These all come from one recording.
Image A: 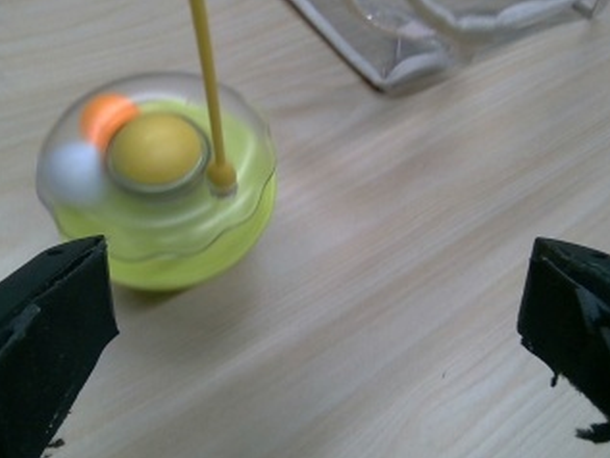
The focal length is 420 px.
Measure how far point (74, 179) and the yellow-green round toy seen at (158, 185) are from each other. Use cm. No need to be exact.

3 cm

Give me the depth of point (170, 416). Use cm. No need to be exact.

16 cm

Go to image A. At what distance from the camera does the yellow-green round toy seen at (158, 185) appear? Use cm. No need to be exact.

14 cm

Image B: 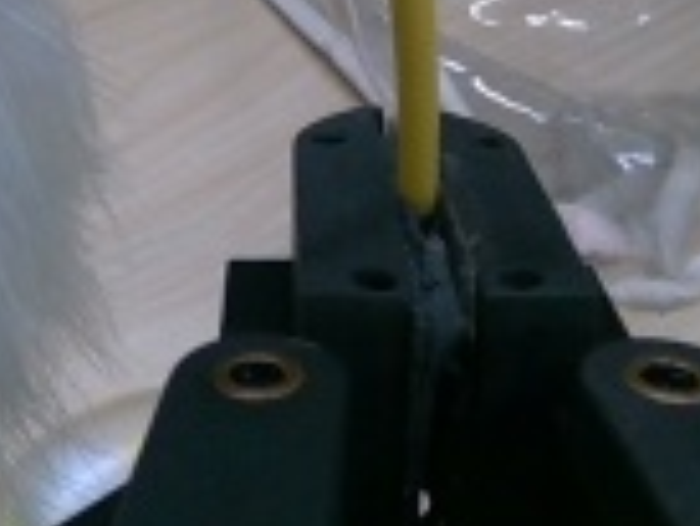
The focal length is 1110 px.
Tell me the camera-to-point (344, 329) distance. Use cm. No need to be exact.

8 cm

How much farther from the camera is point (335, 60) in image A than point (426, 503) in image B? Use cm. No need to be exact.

19 cm

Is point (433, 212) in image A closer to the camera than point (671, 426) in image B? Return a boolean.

false

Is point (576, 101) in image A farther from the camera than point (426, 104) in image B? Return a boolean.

true

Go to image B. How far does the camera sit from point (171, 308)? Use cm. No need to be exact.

33 cm

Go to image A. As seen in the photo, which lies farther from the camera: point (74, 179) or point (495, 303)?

point (495, 303)

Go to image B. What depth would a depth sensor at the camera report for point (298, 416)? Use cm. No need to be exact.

7 cm

